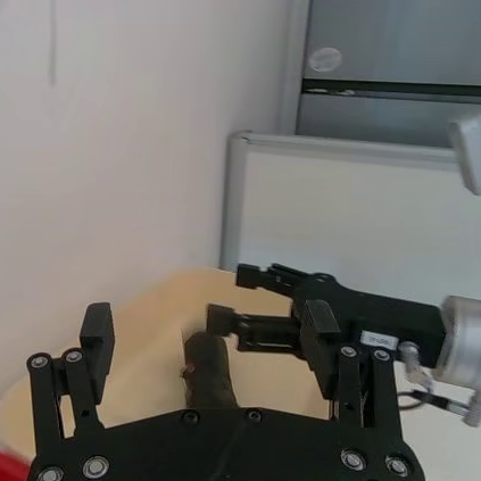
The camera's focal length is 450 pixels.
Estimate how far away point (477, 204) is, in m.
0.685
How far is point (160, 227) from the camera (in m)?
0.694
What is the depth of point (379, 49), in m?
1.038
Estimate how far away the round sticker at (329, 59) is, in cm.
106.9
